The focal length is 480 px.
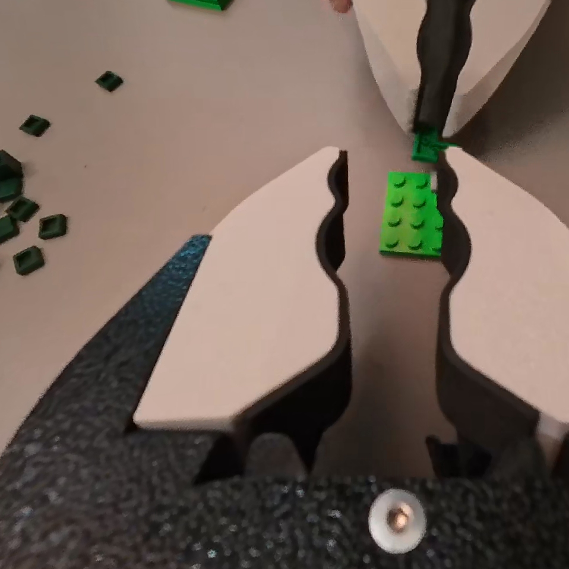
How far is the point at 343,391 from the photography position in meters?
0.08

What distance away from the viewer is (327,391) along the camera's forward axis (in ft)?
0.25

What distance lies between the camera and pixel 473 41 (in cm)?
13.2

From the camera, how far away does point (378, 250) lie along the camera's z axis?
0.541 feet

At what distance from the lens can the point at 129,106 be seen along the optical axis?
0.710 ft

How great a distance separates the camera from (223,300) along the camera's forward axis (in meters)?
0.09

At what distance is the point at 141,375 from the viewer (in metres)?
0.08

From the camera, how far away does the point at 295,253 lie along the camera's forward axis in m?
0.09

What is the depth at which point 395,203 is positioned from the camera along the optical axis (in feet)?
0.54
